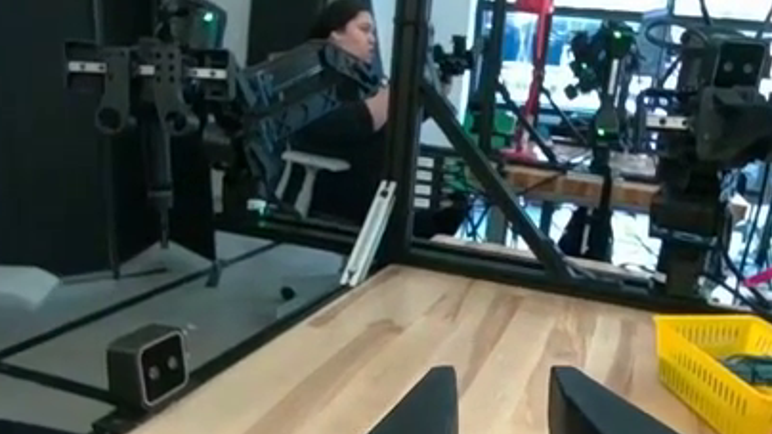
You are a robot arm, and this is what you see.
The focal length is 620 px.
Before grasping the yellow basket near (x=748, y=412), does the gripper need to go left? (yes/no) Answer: no
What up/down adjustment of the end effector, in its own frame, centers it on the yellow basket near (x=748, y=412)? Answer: Shift 0.177 m down.
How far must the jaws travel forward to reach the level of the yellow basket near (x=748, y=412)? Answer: Roughly 0.287 m ahead of the tips.
